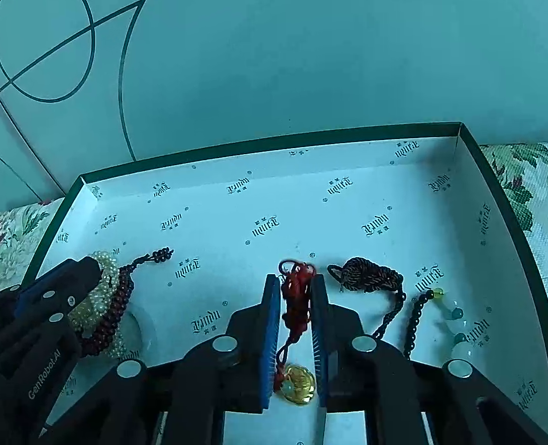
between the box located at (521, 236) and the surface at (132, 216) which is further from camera the surface at (132, 216)
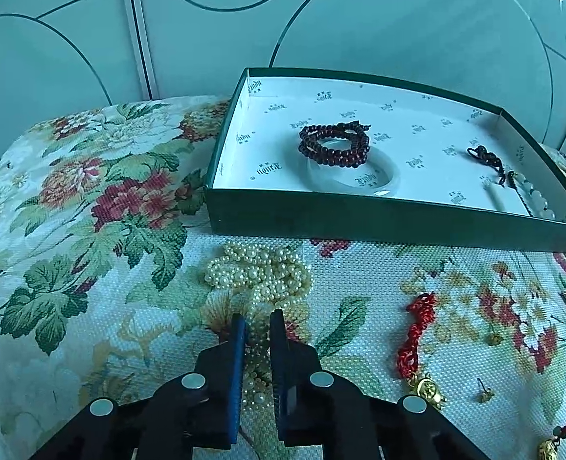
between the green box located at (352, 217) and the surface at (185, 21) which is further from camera the surface at (185, 21)
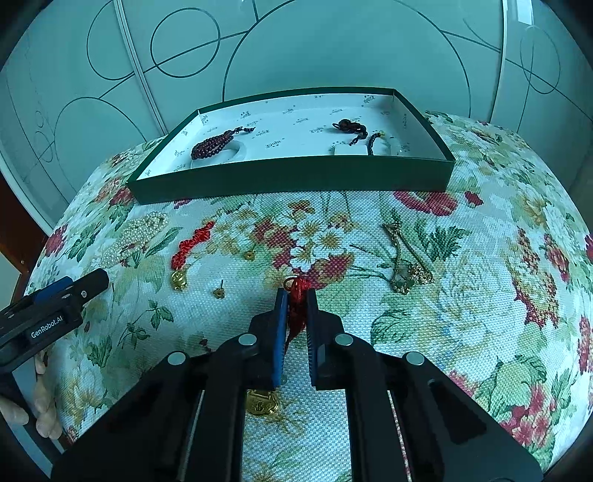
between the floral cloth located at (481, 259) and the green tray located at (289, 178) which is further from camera the green tray
